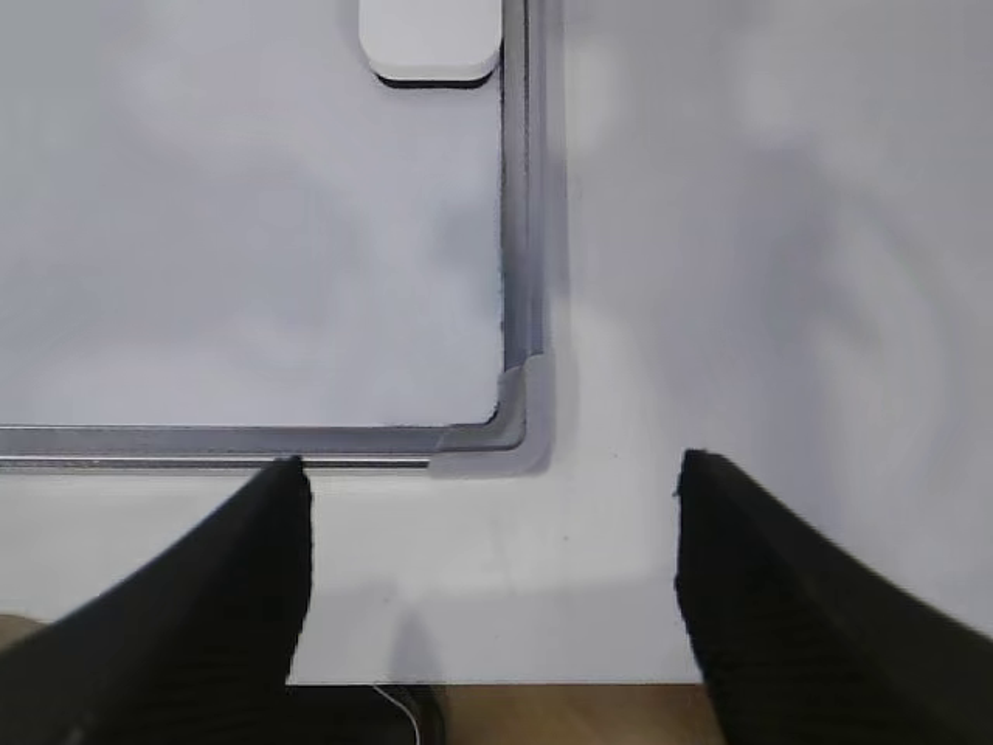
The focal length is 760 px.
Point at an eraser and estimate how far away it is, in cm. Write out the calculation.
Location: (430, 39)
Endpoints: (360, 43), (500, 43)
Size in pixels = 500 − 360 = 140 px
Physical size ≈ 6.0 cm
Distance from the camera = focal length × physical size / size in pixels = 760 × 6.0 / 140 = 32.6 cm
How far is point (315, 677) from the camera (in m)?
0.29
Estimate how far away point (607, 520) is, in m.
0.31
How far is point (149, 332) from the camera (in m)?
0.32
